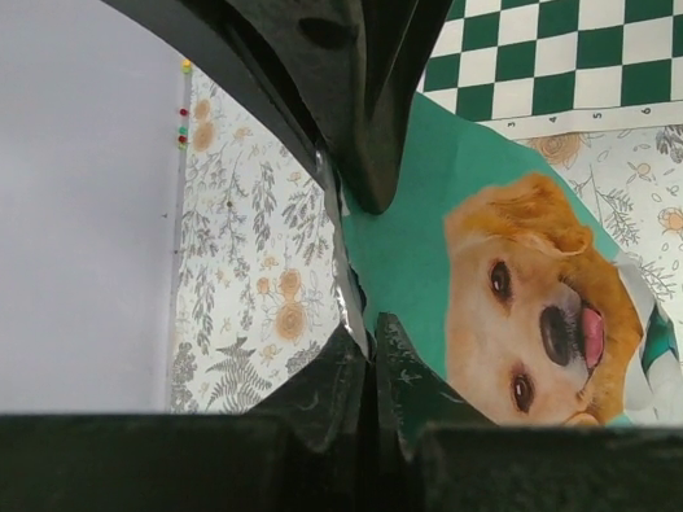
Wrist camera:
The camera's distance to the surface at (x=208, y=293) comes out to 26.5 in.
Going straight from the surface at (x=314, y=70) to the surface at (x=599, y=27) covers 18.3 in.
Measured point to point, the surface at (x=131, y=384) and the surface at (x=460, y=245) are 23.4 in apart.
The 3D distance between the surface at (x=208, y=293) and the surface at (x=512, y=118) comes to 15.7 in.
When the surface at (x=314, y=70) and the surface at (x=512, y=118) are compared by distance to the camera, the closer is the surface at (x=314, y=70).
